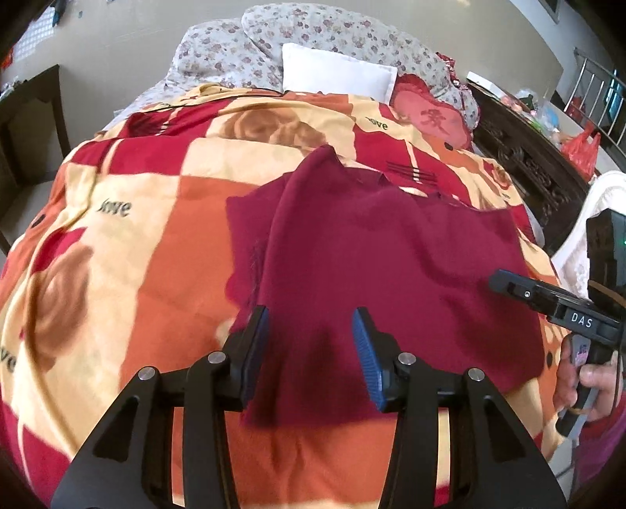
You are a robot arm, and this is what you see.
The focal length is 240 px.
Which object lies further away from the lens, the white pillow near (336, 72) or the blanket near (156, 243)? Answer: The white pillow
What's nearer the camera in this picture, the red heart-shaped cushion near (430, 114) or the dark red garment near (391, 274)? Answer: The dark red garment
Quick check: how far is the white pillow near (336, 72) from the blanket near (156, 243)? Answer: 74.4 centimeters
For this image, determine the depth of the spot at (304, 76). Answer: 60.4 centimeters
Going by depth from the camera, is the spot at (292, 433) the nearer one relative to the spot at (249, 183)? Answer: Yes
